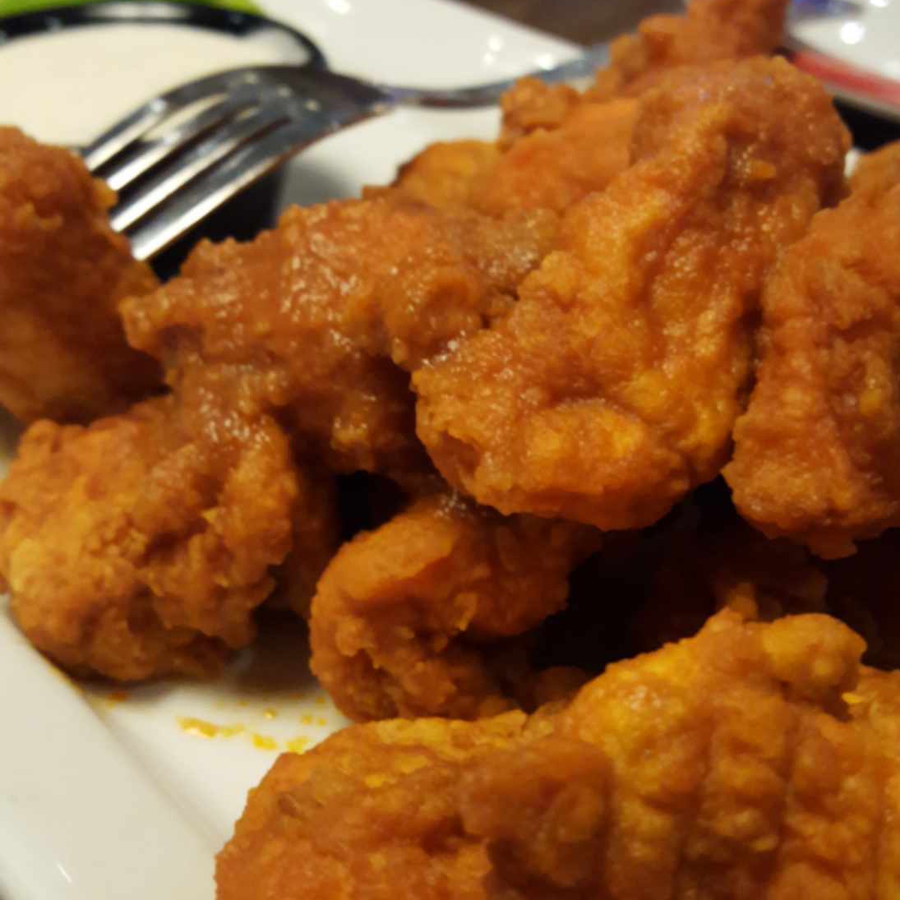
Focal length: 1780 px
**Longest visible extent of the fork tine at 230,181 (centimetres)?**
Maybe 5.5cm.

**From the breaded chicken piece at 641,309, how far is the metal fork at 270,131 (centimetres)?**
They're about 12.0cm apart.

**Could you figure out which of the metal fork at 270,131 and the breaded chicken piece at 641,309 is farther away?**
The metal fork lies farther out.

